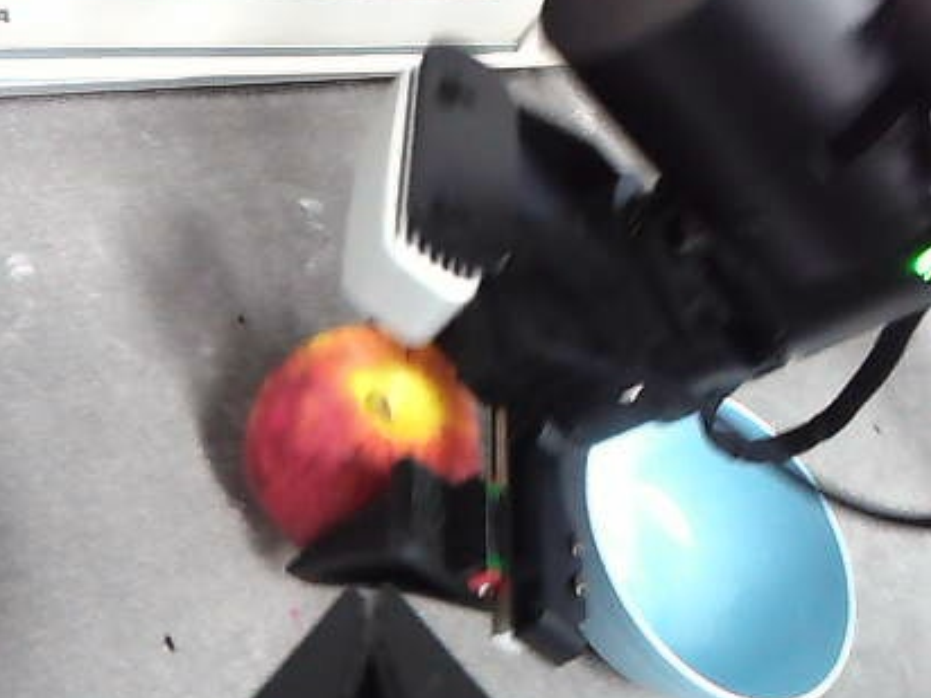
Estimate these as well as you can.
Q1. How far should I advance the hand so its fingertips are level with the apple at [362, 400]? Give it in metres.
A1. about 0.182m

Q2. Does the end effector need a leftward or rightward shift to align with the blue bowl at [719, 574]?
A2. right

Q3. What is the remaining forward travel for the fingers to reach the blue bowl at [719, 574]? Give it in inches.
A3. about 10.1in

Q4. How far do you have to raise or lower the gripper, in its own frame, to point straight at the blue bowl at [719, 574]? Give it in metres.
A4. 0.154m down

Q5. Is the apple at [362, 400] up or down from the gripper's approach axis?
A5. down

